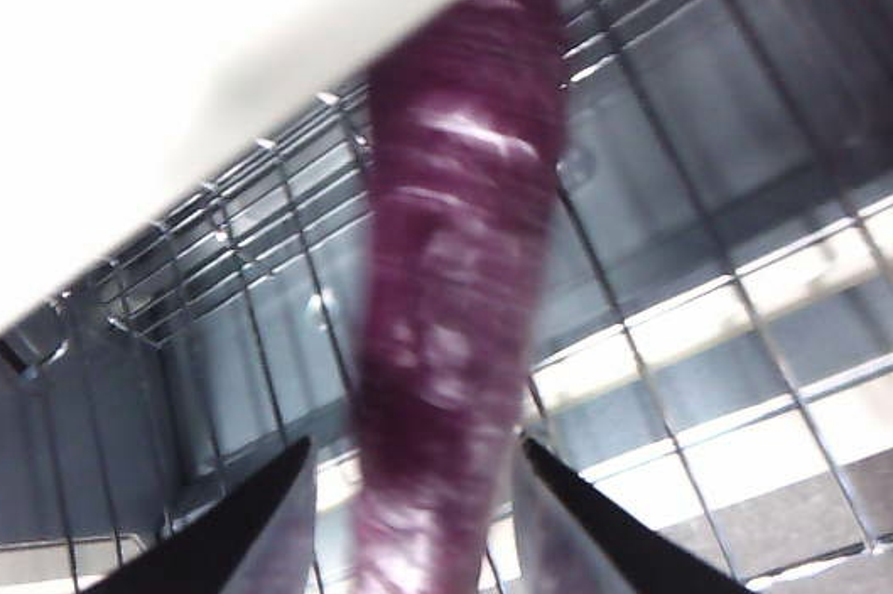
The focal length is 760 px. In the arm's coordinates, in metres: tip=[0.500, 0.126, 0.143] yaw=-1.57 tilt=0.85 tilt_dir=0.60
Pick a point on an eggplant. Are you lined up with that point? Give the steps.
Eggplant: at (460, 328)
Going straight down, the gripper lands at: (426, 456)
Gap right in the picture ≈ 0.009 m
Gap up in the picture ≈ 0.021 m
Picture right, in the arm's axes = (cos(yaw), sin(yaw)) = (cos(-1.57), sin(-1.57)) = (0.001, -1.000)
Picture up, in the arm's axes = (-sin(yaw), cos(yaw)) = (1.000, 0.001)
Move = gap right · picture right + gap up · picture up = 0.009 · (0.001, -1.000) + 0.021 · (1.000, 0.001) = (0.021, -0.009) m
Target = tip + move = (0.500, 0.126) + (0.021, -0.009) = (0.521, 0.117) m
Length of the move = √(0.021² + (-0.009)²) = 0.023 m
Lined up (within 0.02 m)? 0.023 ≥ 0.02, so no
